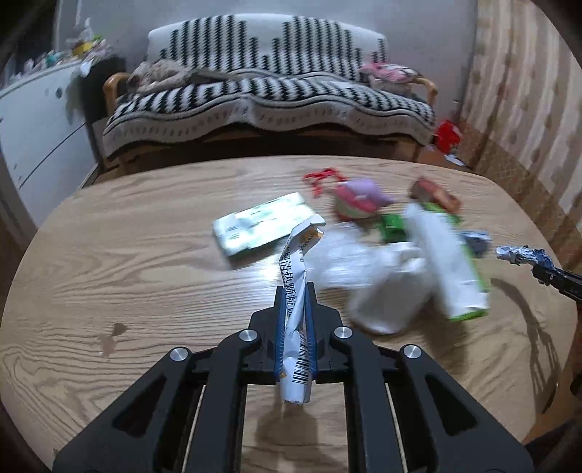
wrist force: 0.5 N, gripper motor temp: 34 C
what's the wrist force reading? 0.5 N
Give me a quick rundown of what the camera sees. A black gripper is in the foreground, with a crumpled black-and-white strip at its fingertips. Behind it, a wooden table holds a pile of mixed items, mostly white, green, red and purple. A couch with a black-and-white patterned cover is at the back, with a curtain on the right.
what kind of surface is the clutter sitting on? A light wood-grain tabletop
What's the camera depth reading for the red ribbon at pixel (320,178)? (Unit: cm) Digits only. 31.2
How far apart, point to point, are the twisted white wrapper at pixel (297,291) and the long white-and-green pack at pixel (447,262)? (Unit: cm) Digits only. 13.2
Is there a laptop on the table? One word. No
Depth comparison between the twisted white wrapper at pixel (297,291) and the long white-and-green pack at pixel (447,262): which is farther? long white-and-green pack
